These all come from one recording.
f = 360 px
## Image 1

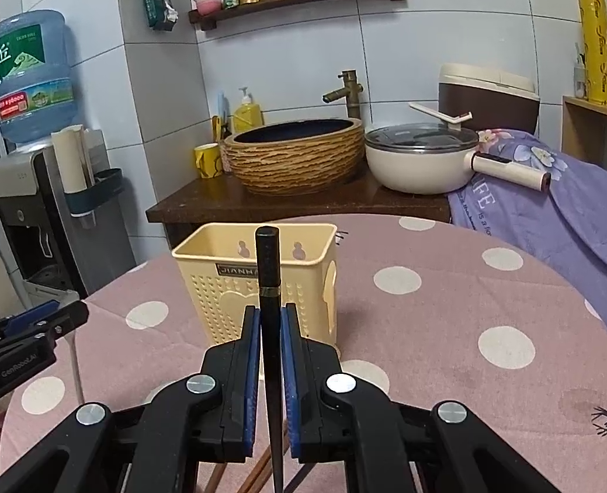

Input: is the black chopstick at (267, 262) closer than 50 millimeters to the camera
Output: No
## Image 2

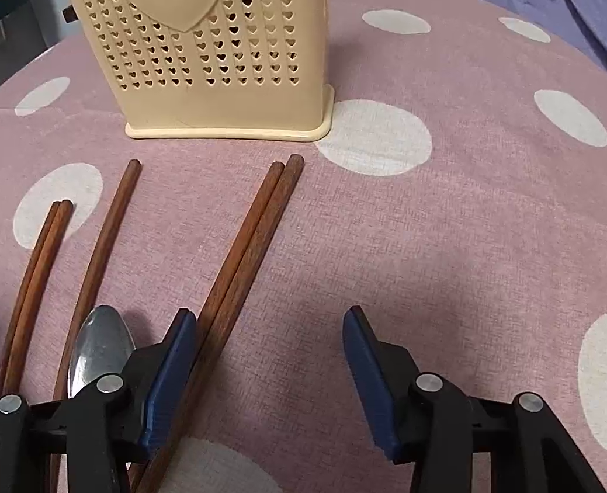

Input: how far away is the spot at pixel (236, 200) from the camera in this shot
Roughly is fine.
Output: About 169 millimeters
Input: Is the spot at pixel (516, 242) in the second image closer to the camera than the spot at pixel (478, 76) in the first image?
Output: Yes
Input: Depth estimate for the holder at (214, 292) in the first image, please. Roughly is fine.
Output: About 321 millimeters
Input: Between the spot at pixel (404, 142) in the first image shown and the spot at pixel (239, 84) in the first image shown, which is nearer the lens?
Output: The spot at pixel (404, 142) in the first image shown
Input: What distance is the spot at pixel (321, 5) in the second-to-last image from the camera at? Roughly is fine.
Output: About 970 millimeters
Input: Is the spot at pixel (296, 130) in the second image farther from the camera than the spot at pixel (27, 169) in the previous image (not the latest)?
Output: No
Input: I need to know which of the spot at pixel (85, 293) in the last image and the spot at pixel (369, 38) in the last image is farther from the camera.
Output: The spot at pixel (369, 38) in the last image
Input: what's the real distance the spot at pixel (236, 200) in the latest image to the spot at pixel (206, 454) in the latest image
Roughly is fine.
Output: About 113 millimeters
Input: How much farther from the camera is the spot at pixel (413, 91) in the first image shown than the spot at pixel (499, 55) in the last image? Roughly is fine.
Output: 782 millimeters
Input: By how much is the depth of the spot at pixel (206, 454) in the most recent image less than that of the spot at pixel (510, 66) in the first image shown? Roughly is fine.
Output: 808 millimeters
